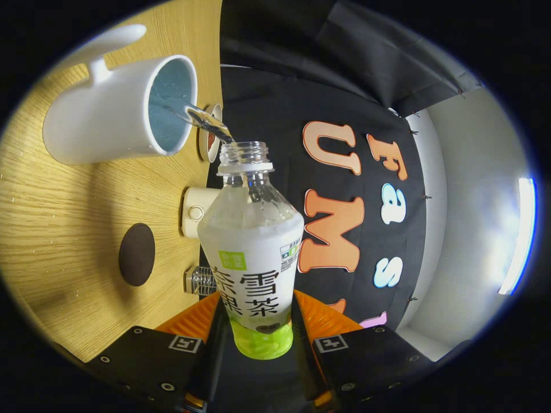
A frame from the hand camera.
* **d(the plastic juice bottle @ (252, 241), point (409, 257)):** 1.187 metres.
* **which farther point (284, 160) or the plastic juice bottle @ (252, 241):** Point (284, 160).
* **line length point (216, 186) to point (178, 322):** 0.573 metres.
